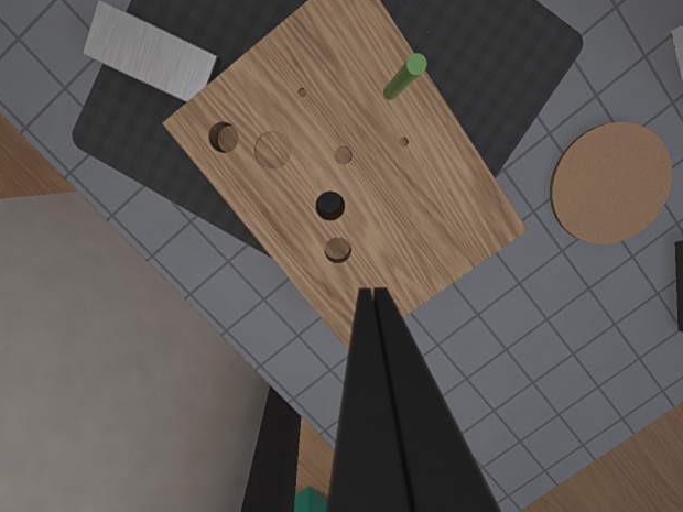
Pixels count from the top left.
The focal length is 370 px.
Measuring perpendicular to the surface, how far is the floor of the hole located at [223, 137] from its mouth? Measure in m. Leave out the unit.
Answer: 0.023
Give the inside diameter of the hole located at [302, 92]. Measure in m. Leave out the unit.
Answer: 0.006
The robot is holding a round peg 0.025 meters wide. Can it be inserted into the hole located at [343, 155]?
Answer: No.
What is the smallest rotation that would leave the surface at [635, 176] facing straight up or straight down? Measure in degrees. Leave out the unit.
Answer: 0
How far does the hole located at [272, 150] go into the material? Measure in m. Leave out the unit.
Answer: 0.003
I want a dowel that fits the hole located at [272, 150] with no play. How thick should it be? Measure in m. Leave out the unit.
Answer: 0.025
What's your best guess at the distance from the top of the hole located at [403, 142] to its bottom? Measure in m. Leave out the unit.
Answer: 0.005
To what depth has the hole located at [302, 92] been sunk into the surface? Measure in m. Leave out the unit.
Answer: 0.004
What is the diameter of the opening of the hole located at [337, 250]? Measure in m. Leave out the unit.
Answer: 0.019
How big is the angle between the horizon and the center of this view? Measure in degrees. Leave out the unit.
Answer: 76
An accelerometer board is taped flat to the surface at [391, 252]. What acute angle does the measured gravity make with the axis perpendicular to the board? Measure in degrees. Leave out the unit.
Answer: 0
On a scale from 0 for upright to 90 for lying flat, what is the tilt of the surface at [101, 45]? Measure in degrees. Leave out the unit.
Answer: 90
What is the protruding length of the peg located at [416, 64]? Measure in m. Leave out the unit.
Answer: 0.068
